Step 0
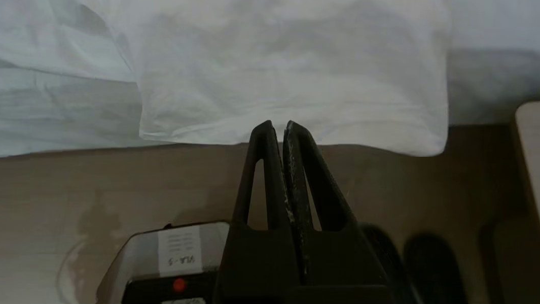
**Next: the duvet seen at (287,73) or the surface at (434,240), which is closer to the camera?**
Of the two, the duvet seen at (287,73) and the surface at (434,240), the one nearest the camera is the duvet seen at (287,73).

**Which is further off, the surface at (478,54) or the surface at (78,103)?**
Comparing the surface at (78,103) and the surface at (478,54), the more distant object is the surface at (78,103).

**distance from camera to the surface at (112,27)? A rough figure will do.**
The estimated depth of the surface at (112,27) from the camera is 16 in.

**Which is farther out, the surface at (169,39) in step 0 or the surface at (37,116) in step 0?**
Of the two, the surface at (169,39) in step 0 and the surface at (37,116) in step 0, the farther is the surface at (37,116) in step 0.

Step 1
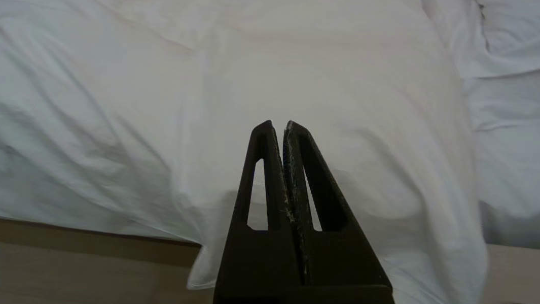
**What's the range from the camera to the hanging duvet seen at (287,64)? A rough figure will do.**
The hanging duvet seen at (287,64) lies at roughly 17 in from the camera.

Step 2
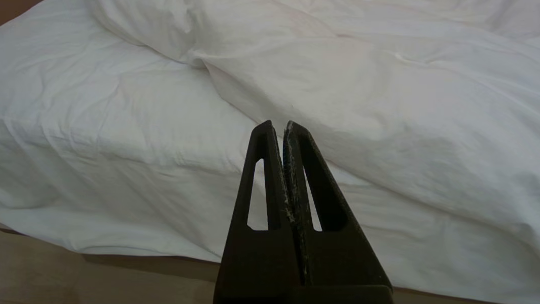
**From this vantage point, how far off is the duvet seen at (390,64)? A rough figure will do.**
In this image, the depth of the duvet seen at (390,64) is roughly 18 in.

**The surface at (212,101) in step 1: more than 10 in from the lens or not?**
Yep.

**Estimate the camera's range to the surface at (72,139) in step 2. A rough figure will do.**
The range from the camera to the surface at (72,139) in step 2 is 20 in.

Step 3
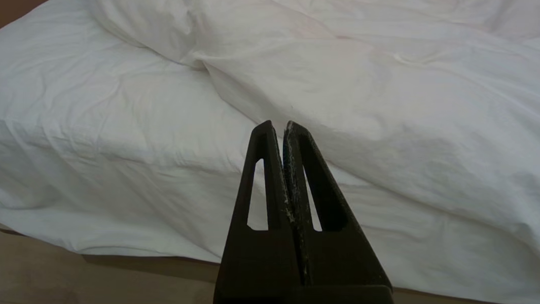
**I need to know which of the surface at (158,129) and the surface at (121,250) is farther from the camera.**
Of the surface at (158,129) and the surface at (121,250), the one with the larger depth is the surface at (121,250).

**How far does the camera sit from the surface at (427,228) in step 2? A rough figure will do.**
Along the camera's viewing axis, the surface at (427,228) in step 2 is 19 in out.

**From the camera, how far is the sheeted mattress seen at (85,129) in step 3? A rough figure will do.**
The sheeted mattress seen at (85,129) in step 3 sits 20 in from the camera.

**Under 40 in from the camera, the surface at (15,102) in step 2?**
Yep.

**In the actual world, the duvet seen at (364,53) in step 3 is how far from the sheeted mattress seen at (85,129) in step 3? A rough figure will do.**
The real-world distance between the duvet seen at (364,53) in step 3 and the sheeted mattress seen at (85,129) in step 3 is approximately 17 in.

